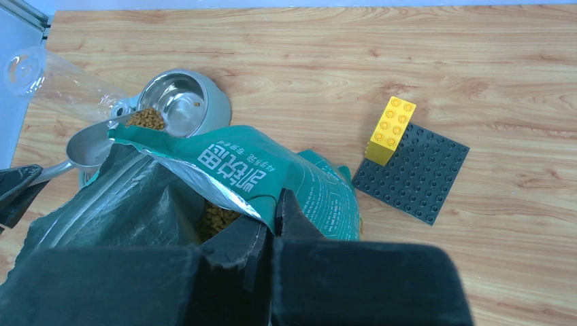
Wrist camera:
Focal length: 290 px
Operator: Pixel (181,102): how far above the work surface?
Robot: 1.7 cm.
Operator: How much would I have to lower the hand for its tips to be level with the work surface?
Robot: 32.1 cm.
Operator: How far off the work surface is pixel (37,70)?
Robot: 21.6 cm.
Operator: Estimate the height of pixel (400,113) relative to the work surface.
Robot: 10.7 cm.
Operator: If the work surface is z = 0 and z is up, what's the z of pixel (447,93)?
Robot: 0.0 cm.
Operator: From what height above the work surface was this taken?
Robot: 46.7 cm.
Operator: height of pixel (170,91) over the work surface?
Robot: 3.0 cm.
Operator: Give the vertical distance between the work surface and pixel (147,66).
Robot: 0.0 cm.
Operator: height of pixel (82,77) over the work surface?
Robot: 14.7 cm.
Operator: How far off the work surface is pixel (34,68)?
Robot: 21.7 cm.
